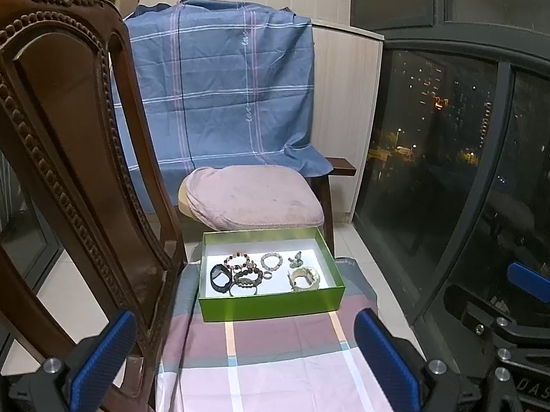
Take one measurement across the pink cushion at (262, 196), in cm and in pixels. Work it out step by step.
Actual size ≈ 37.6 cm
Edges: (187, 200), (314, 194)
Size in the image = sqrt((314 - 187)^2 + (200 - 194)^2) = 127 px
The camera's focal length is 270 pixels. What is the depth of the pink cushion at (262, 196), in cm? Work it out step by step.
Depth = focal length * actual size / size in the image = 270 * 37.6 / 127 = 79.9 cm
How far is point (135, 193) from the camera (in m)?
0.384
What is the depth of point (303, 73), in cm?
102.5
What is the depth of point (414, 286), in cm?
98.2
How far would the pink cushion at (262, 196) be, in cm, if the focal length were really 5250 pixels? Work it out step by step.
Depth = focal length * actual size / size in the image = 5250 * 37.6 / 127 = 1554.3 cm
